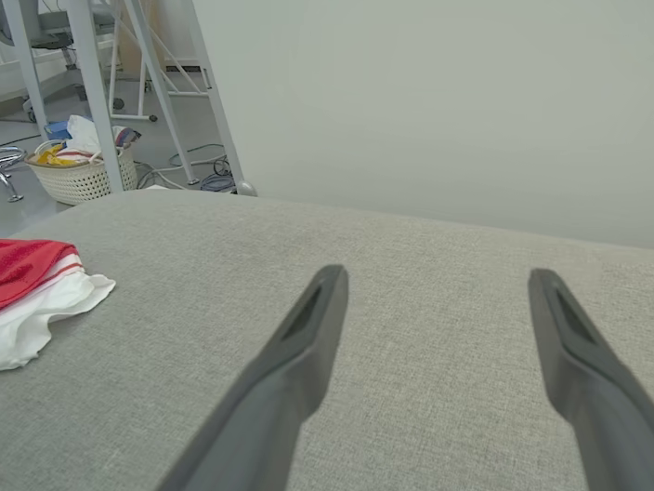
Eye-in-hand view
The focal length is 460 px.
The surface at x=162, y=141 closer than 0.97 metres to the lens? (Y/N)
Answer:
N
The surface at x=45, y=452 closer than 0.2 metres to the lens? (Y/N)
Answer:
N
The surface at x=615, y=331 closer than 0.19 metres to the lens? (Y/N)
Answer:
N
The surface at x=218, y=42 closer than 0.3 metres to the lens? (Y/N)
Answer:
N
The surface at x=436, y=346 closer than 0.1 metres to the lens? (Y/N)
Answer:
N
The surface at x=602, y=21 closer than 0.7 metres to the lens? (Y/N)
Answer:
Y
